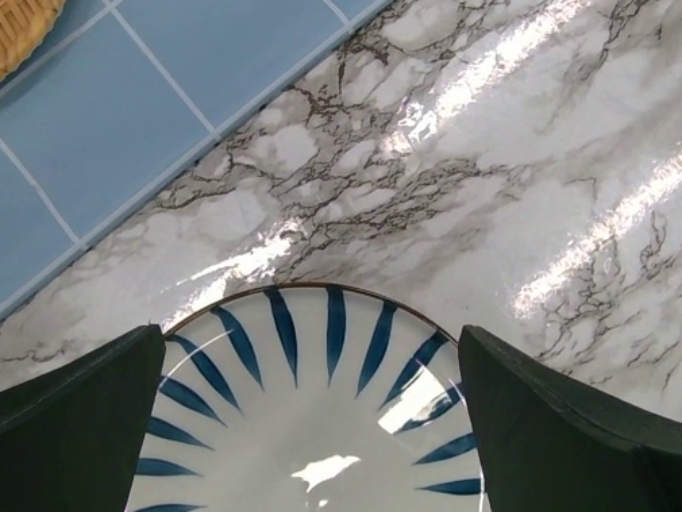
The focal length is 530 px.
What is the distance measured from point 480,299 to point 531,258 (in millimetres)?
34

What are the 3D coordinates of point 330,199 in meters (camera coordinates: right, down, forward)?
(-0.005, -0.028, 0.264)

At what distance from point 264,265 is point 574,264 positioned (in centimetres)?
15.8

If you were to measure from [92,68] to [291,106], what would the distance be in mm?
97

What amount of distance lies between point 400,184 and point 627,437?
20.3cm

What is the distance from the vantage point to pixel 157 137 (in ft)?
0.83

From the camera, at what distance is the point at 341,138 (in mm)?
264

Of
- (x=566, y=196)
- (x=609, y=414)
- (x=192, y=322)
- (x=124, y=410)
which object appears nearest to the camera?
(x=609, y=414)

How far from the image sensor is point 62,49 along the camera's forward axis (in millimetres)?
253

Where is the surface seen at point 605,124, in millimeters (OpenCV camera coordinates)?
(136, -67, 274)

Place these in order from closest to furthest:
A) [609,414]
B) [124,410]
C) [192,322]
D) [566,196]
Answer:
[609,414]
[124,410]
[192,322]
[566,196]

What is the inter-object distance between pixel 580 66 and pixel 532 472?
0.24m

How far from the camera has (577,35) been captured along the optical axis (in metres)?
0.27

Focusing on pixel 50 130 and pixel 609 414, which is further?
pixel 50 130

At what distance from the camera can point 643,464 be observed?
62 mm

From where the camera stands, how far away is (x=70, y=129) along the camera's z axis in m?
0.25

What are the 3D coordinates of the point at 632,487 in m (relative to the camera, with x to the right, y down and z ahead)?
(0.036, 0.029, 0.065)

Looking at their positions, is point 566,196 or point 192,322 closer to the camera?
point 192,322

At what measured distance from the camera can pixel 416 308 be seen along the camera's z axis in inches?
10.46

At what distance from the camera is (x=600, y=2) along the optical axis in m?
0.28

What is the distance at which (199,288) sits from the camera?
0.26 metres

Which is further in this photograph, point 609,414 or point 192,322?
point 192,322

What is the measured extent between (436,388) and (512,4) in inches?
7.74
